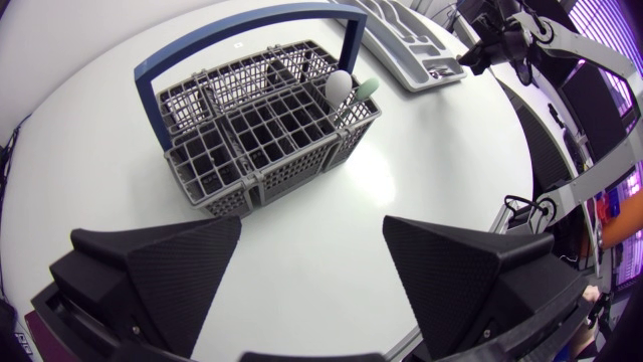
Q1. Check if the spot at pixel (370,212) is closer to camera than the spot at pixel (412,101).
A1. yes

Q2. Figure out whether the spot at pixel (379,173) or the spot at pixel (192,115) is nearer the camera. Tell me briefly.
A2. Closer: the spot at pixel (192,115)

Q3. Check whether the distance from the camera to the spot at pixel (361,218) exceeds 20 cm.
A3. yes

Q4. What depth does the camera see the spot at pixel (177,194) at (centimeters)? Tell me briefly.
A4. Somewhere near 28.0 cm.

